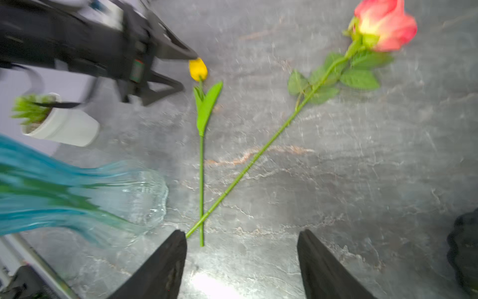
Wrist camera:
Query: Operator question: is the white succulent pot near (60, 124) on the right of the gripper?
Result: No
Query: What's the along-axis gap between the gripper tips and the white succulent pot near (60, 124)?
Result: 24.7 cm ahead.
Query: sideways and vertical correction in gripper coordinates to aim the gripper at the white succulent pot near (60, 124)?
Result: Shift 35.9 cm to the left and 2.6 cm down.
